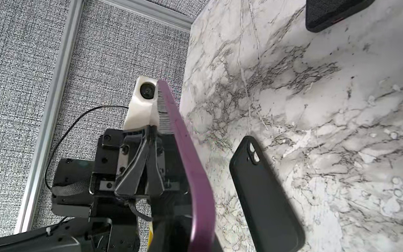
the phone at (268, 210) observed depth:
291mm
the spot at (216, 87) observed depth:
495mm
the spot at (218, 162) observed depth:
429mm
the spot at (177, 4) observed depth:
726mm
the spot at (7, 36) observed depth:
591mm
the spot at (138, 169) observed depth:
209mm
